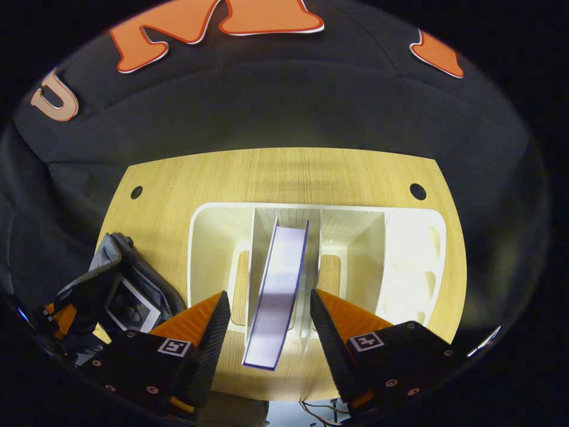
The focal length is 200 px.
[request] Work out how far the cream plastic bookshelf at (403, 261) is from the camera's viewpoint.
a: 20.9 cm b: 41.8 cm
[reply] a: 20.9 cm
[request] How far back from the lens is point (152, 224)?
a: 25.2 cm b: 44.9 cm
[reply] b: 44.9 cm
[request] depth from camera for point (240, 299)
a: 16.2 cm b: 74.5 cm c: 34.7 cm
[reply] c: 34.7 cm
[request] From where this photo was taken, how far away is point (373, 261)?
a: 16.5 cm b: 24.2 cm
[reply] b: 24.2 cm
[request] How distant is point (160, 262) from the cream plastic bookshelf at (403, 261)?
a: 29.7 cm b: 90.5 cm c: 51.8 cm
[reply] c: 51.8 cm
